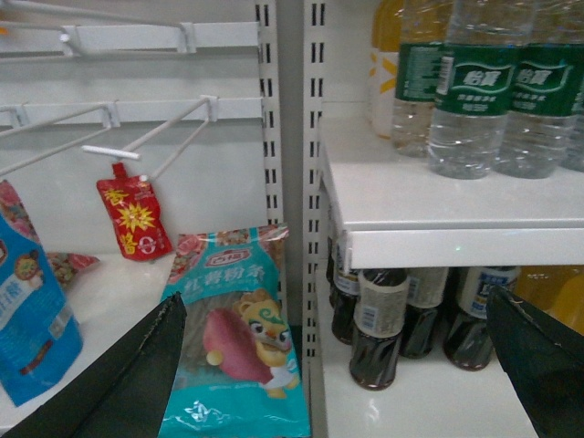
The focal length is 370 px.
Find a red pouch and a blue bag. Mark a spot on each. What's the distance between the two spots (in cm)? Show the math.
Red pouch: at (135, 219), depth ≈ 63.4 cm
Blue bag: at (28, 310), depth ≈ 41.7 cm
Difference across the image ≈ 11.3 cm
Depth difference = 63.4 - 41.7 = 21.7 cm
Distance = √(difference across the image² + depth difference²) = √(11.3² + 21.7²) = 24.5 cm
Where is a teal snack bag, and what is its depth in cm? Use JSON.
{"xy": [237, 337], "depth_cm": 44.1}
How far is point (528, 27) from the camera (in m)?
0.296
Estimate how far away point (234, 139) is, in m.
0.598
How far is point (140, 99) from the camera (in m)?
0.547
